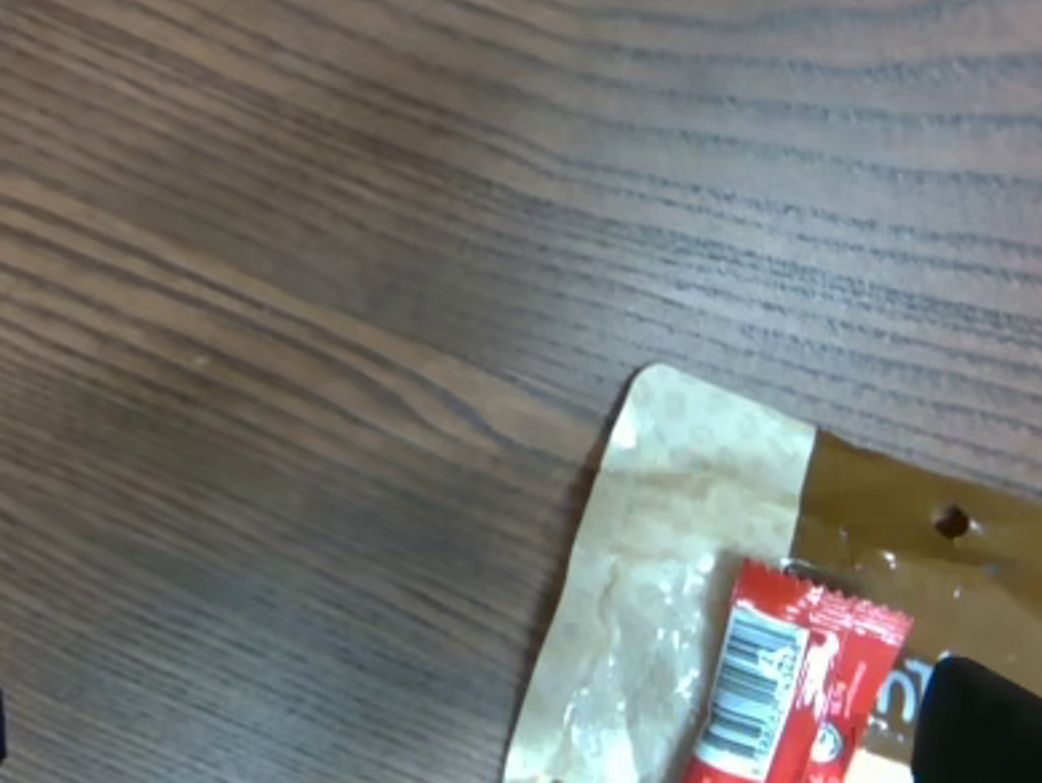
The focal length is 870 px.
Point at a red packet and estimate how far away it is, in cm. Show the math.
Position in the image: (813, 640)
Edge pixels: (707, 720), (846, 768)
Size in pixels = sqrt((846 - 707)^2 + (768 - 720)^2) = 147 px
Physical size ≈ 2.9 cm
Distance = focal length * physical size / size in pixels = 870 * 2.9 / 147 = 17.2 cm
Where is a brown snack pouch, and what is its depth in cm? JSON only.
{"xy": [1035, 597], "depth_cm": 18.9}
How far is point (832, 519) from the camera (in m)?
0.190
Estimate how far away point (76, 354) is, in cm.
20.6
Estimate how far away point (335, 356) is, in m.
0.203
